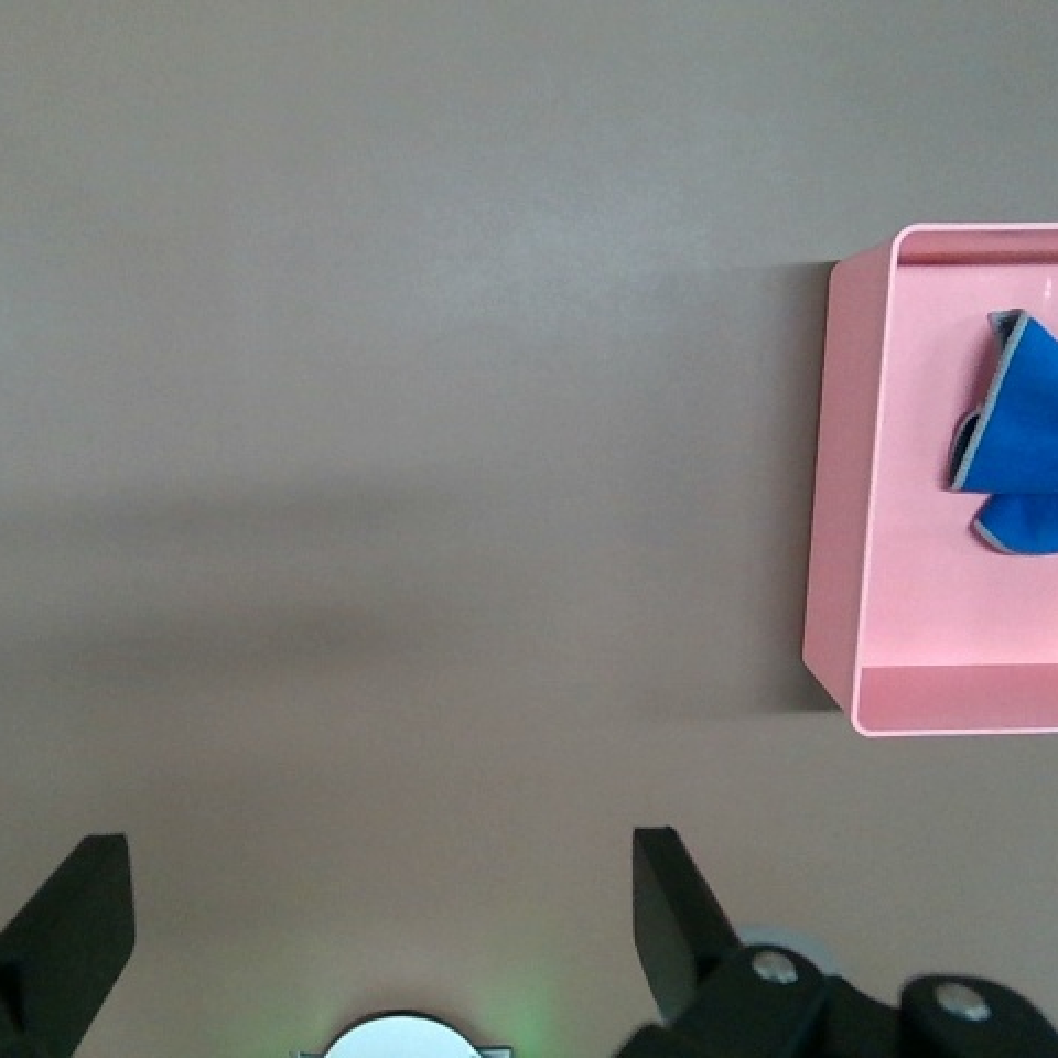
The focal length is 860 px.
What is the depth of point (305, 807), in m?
0.676
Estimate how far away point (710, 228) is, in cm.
58.7
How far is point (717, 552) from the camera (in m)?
0.634
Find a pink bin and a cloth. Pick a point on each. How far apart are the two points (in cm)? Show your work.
Pink bin: at (937, 633), depth ~ 64.5 cm
Cloth: at (1050, 441), depth ~ 56.3 cm
Difference across the image ~ 14.0 cm
Depth difference = 64.5 - 56.3 = 8.2 cm
Distance = sqrt(difference across the image**2 + depth difference**2) = sqrt(14.0**2 + 8.2**2) = 16.2 cm
